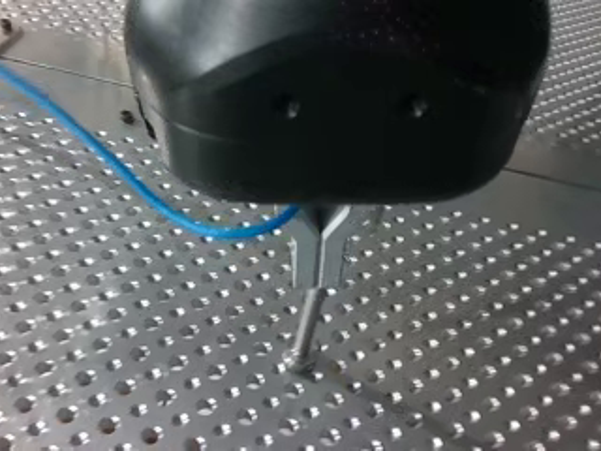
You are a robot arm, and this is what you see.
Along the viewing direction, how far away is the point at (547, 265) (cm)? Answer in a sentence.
From the viewpoint of this photo, the point at (547, 265) is 39 cm away.

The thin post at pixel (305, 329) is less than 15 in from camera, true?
Yes

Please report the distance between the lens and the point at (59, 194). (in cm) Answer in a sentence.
The camera is separated from the point at (59, 194) by 36 cm.

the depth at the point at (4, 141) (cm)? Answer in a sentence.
The point at (4, 141) has a depth from the camera of 38 cm.

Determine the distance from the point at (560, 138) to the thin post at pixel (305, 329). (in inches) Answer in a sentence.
As the crow flies, the point at (560, 138) to the thin post at pixel (305, 329) is 14 in.

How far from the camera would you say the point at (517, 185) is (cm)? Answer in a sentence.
The z-distance from the camera to the point at (517, 185) is 45 cm.

